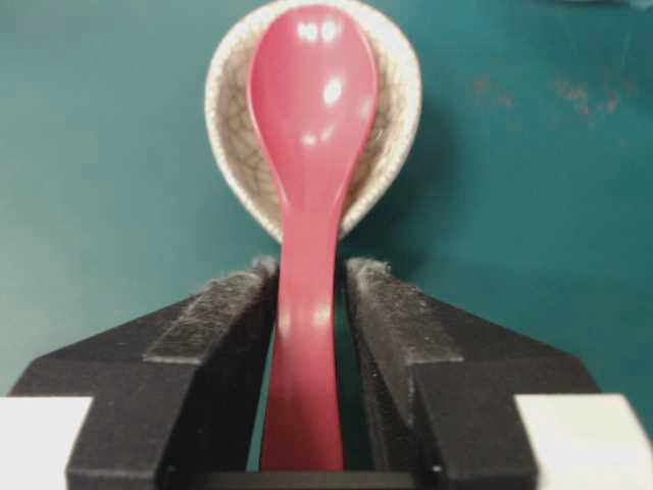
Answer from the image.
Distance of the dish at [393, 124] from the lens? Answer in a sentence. The dish at [393, 124] is at a depth of 7.8 inches.
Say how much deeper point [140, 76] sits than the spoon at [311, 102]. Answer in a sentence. Point [140, 76] is more remote from the camera than the spoon at [311, 102] by 1.5 inches.
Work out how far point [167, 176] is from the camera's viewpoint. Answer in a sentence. From the lens, point [167, 176] is about 8.5 inches away.
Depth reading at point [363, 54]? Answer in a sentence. Point [363, 54] has a depth from the camera of 7.8 inches.
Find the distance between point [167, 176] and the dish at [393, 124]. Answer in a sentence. The actual distance between point [167, 176] and the dish at [393, 124] is close to 2.9 inches.
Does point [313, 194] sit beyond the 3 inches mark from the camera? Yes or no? Yes
